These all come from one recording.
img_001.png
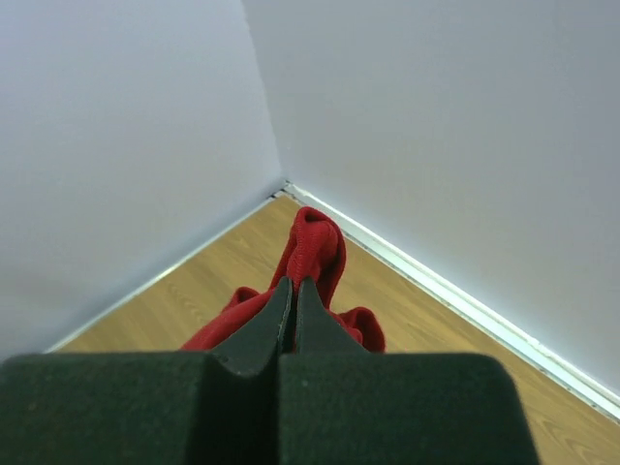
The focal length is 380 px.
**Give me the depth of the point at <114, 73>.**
Around 0.576 m.

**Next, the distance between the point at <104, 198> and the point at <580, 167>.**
approx 0.701 m

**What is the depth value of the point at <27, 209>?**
Roughly 0.597 m from the viewpoint.

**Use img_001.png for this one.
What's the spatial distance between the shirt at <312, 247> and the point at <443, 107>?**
That's roughly 0.408 m.

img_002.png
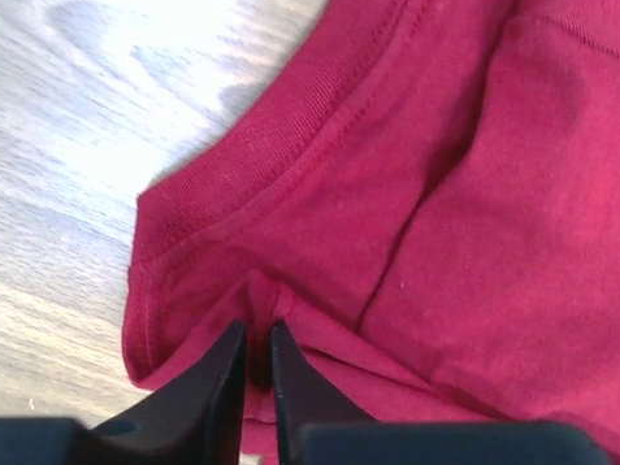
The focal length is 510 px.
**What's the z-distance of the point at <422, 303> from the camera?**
About 0.171 m.

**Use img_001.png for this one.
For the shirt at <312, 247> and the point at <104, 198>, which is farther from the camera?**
Probably the point at <104, 198>.

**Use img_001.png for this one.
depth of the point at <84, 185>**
Roughly 0.635 m from the viewpoint.

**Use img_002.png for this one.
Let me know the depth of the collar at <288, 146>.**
Around 0.149 m.

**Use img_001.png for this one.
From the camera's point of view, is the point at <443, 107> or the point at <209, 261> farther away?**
The point at <209, 261> is further away.

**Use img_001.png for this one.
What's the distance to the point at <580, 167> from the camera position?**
Depth: 0.399 m.

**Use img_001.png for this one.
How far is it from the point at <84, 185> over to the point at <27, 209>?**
Best guess: 0.089 m.

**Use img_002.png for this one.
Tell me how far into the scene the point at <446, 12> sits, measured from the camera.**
0.142 m, roughly.

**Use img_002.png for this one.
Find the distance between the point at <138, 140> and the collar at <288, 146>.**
Around 0.045 m.

